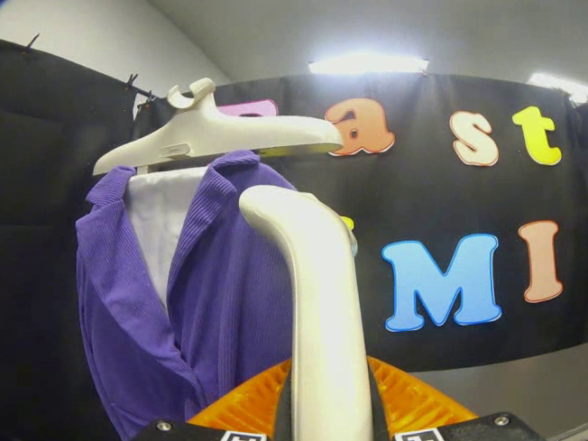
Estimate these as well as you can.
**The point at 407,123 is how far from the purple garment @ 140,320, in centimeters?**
99 centimeters

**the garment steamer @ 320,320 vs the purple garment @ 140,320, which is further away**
The purple garment

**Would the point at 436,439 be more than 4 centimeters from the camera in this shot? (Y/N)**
Y

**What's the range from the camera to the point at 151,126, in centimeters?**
114 centimeters

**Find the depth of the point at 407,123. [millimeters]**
915 millimeters

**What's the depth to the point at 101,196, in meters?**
0.33 meters

